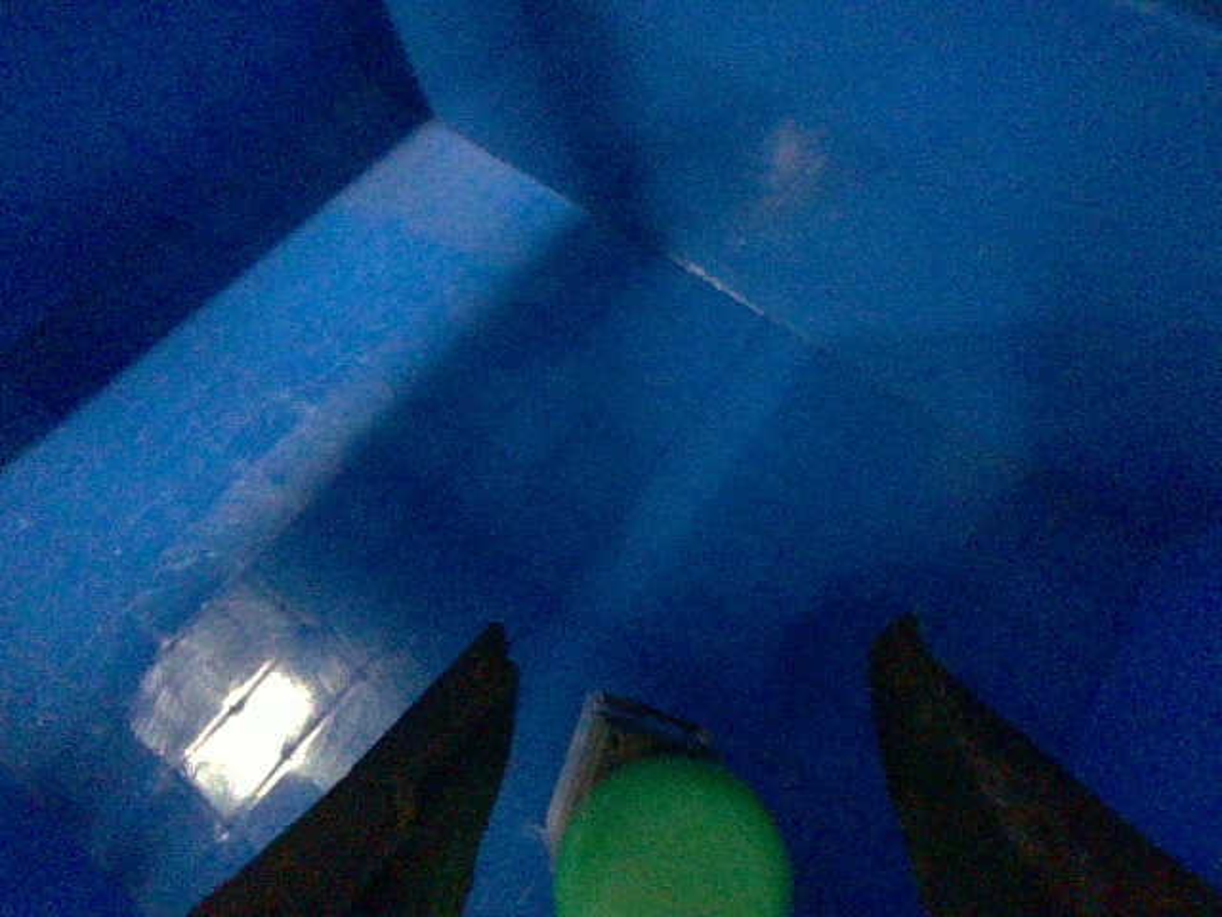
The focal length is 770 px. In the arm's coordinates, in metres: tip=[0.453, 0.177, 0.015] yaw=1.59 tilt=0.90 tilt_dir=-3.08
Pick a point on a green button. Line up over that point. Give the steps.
Green button: at (671, 841)
Going straight down, the gripper lands at: (680, 723)
Offset right in the picture ~ -0.002 m
Offset up in the picture ~ -0.024 m
Picture right, in the arm's axes = (cos(yaw), sin(yaw)) = (cos(1.59), sin(1.59)) = (-0.019, 1.000)
Picture up, in the arm's axes = (-sin(yaw), cos(yaw)) = (-1.000, -0.019)
Move = offset right * picture right + offset up * picture up = -0.002 * (-0.019, 1.000) + (-0.024) * (-1.000, -0.019) = (0.024, -0.002) m
Goal = tip + move = (0.453, 0.177) + (0.024, -0.002) = (0.477, 0.175) m
Distance to move = sqrt(0.024**2 + (-0.002)**2) = 0.024 m
Lined up to begin with (within 0.02 m)? 0.024 >= 0.02, so no
